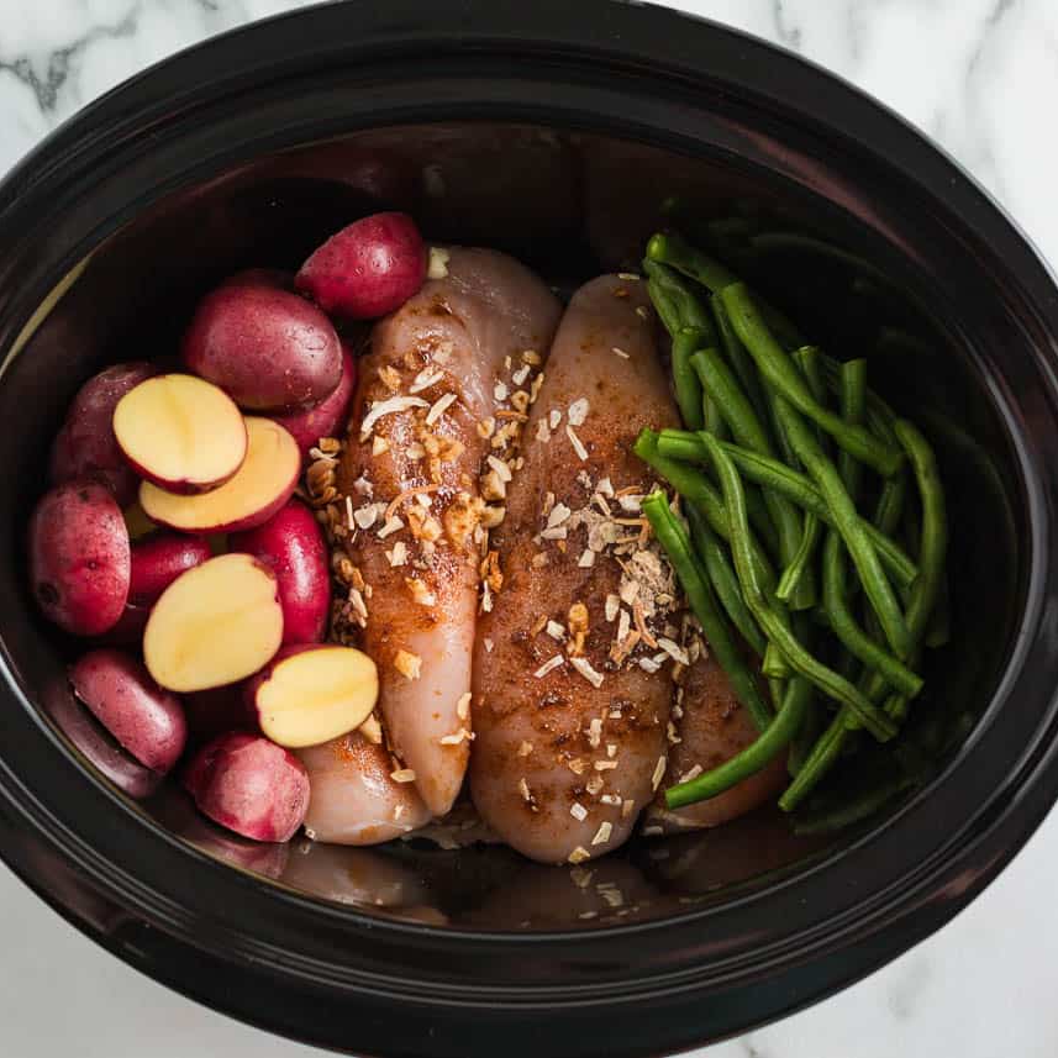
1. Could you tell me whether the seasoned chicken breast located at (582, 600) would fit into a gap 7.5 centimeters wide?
yes
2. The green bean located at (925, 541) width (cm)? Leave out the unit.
0.7
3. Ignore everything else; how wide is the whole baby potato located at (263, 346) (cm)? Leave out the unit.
3.5
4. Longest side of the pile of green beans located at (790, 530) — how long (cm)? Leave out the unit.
17.1
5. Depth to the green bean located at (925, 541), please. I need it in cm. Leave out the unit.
58.4
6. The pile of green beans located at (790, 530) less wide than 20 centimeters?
yes
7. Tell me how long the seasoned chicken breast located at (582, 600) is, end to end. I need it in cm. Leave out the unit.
16.9
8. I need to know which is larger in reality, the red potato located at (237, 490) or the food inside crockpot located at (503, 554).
food inside crockpot
